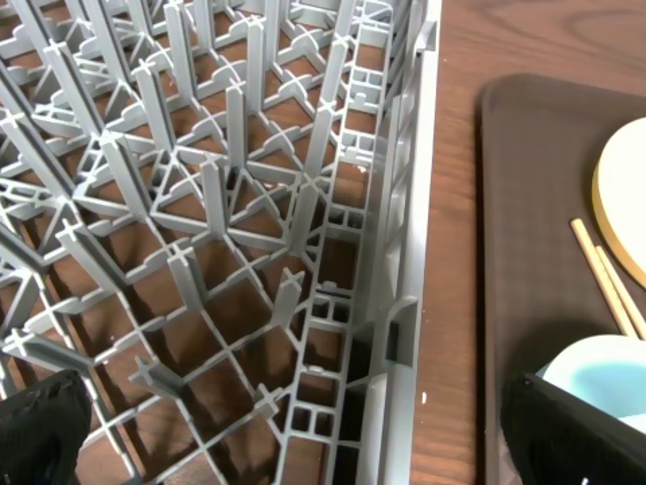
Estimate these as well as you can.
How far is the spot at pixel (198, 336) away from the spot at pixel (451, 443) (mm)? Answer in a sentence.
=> The spot at pixel (198, 336) and the spot at pixel (451, 443) are 169 mm apart.
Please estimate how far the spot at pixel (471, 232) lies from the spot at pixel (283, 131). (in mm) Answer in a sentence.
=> distance from the spot at pixel (471, 232) to the spot at pixel (283, 131) is roughly 160 mm
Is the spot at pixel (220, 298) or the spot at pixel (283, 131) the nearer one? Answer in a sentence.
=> Between the spot at pixel (220, 298) and the spot at pixel (283, 131), the one closer to the camera is the spot at pixel (220, 298).
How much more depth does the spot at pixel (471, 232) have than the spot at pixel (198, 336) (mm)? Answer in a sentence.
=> Relative to the camera, the spot at pixel (471, 232) is deeper than the spot at pixel (198, 336) by 69 mm.
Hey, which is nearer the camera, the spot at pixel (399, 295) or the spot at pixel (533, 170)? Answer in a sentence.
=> In the depth comparison of the spot at pixel (399, 295) and the spot at pixel (533, 170), the closer one is the spot at pixel (399, 295).
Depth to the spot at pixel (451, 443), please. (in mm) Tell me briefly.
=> The spot at pixel (451, 443) sits 272 mm from the camera.
